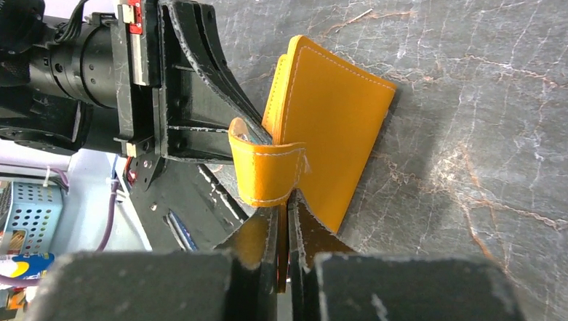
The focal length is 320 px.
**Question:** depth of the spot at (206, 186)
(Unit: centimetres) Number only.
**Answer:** 29.8

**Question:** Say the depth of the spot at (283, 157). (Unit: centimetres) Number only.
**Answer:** 10.8

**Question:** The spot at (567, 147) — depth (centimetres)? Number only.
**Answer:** 12.2

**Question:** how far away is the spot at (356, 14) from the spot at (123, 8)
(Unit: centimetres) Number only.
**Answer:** 14.0

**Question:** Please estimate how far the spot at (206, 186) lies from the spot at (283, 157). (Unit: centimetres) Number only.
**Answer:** 20.4

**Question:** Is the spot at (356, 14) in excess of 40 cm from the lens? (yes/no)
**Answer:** no

